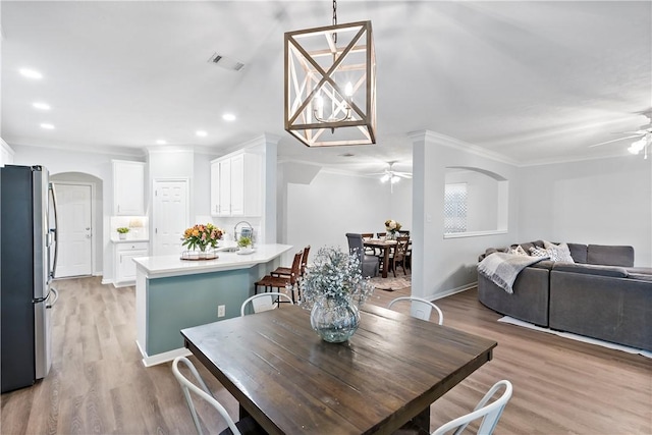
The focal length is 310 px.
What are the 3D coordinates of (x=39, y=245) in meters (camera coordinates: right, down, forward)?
(-2.29, 0.22, 2.51)

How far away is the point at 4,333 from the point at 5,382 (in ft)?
1.20

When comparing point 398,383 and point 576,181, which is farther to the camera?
point 576,181

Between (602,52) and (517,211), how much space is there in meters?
5.30

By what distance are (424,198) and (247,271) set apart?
2675 millimetres

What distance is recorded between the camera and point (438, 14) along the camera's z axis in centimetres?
189

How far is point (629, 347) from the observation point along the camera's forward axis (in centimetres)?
322

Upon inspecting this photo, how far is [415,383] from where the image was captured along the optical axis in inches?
46.1

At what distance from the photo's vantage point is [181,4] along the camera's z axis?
180cm

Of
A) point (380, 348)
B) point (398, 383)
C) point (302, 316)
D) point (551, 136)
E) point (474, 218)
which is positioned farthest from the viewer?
point (474, 218)

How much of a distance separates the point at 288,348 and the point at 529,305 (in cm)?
372

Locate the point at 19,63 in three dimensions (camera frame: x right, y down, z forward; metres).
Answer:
(-2.48, -1.25, 2.55)

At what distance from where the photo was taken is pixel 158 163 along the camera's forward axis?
5719mm

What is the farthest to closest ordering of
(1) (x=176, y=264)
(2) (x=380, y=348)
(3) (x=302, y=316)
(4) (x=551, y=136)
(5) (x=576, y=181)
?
(5) (x=576, y=181), (4) (x=551, y=136), (1) (x=176, y=264), (3) (x=302, y=316), (2) (x=380, y=348)

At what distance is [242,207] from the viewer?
475cm

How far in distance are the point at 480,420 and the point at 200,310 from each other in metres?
2.52

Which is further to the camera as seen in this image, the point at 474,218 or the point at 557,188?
the point at 474,218

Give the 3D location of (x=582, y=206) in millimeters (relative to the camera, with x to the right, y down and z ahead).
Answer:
(5124, -224, 6289)

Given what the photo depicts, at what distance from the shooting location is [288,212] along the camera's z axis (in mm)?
7348

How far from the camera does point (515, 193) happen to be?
6949 mm

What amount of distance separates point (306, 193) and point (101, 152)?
418 cm

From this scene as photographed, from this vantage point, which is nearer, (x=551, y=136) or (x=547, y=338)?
(x=547, y=338)

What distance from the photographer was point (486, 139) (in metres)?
4.91
